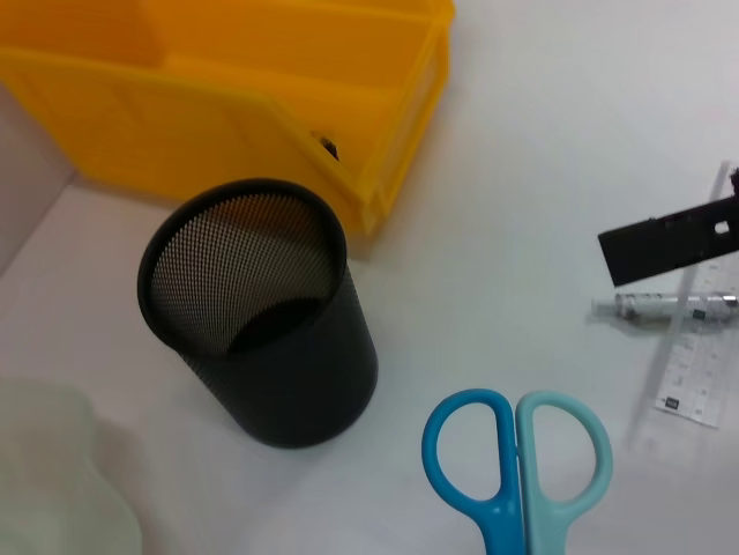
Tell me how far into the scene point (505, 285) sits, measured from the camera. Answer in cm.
36.7 cm

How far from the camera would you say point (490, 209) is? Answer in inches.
15.5 in

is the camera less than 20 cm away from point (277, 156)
No

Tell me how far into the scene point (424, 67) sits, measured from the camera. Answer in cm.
37.3 cm

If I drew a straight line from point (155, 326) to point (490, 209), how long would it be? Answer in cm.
20.6 cm

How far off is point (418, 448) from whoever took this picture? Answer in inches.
12.9 in

